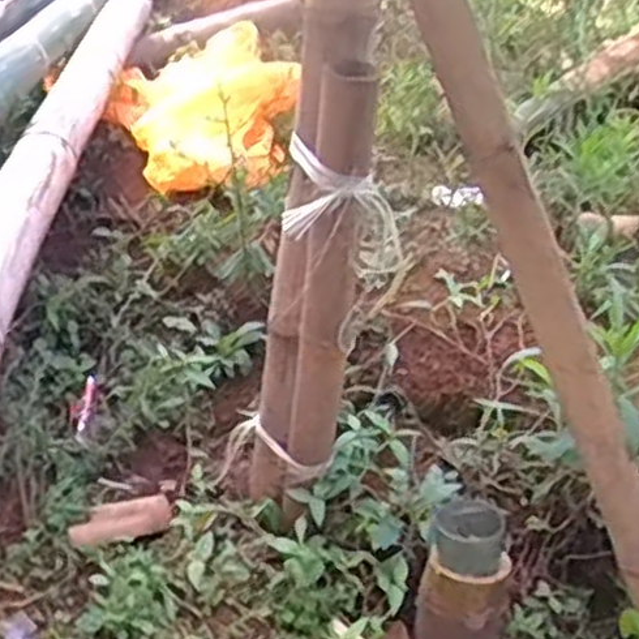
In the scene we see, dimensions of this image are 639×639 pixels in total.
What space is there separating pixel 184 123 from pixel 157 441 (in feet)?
2.641

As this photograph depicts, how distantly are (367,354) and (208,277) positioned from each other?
31.0 cm

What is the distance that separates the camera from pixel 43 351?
1382mm

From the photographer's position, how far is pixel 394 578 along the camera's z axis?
3.394 ft

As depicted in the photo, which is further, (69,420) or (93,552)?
(69,420)

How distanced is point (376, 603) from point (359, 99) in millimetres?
549

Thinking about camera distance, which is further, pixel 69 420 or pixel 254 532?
pixel 69 420

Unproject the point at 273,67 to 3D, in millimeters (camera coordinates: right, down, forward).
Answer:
(-92, -503, 1886)

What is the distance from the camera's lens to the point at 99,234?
153.3cm

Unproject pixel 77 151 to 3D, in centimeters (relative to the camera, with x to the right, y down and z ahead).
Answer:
(-37.1, -25.7, 144.0)

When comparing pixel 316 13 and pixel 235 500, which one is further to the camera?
pixel 235 500

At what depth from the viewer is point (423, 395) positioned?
1277 millimetres

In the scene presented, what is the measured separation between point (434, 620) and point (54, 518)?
0.461 meters

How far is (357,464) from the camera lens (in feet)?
3.819

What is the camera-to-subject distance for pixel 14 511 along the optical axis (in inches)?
45.21

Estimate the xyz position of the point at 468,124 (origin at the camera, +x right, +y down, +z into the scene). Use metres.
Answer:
(0.130, -0.169, 0.830)

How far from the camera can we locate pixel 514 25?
2.355m

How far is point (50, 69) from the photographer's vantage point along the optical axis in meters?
1.649

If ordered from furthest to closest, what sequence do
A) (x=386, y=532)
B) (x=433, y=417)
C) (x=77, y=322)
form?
(x=77, y=322) > (x=433, y=417) > (x=386, y=532)

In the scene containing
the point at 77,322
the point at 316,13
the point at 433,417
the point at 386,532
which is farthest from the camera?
the point at 77,322

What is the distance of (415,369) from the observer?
50.66 inches

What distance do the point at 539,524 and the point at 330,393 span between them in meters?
0.307

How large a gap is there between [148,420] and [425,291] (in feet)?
1.434
